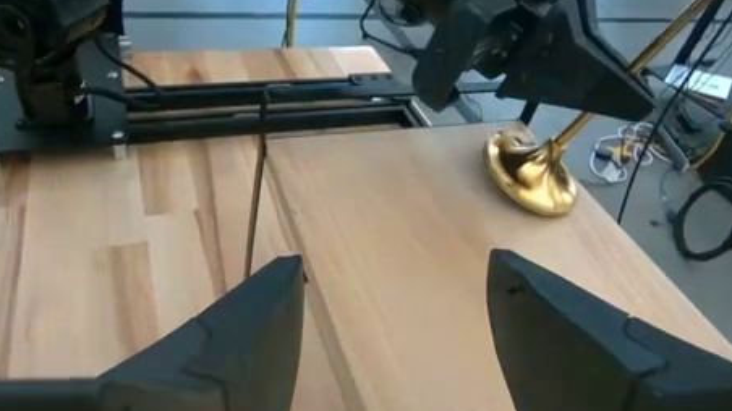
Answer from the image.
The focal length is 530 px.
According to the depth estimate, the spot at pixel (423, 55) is 0.242 metres from the camera.
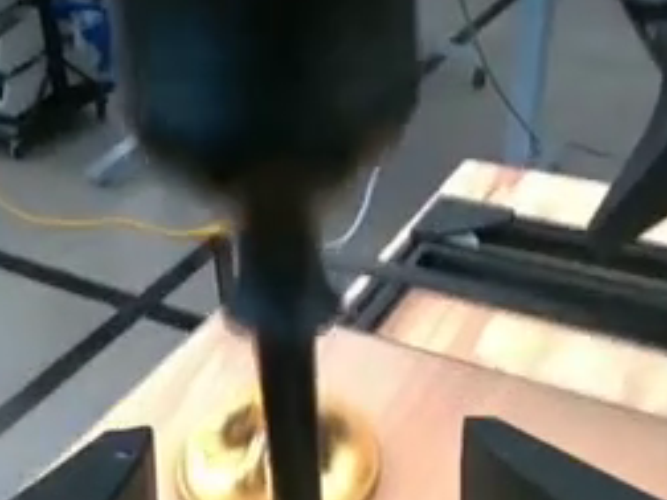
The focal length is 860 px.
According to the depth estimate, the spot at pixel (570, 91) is 2.940 metres from the camera.
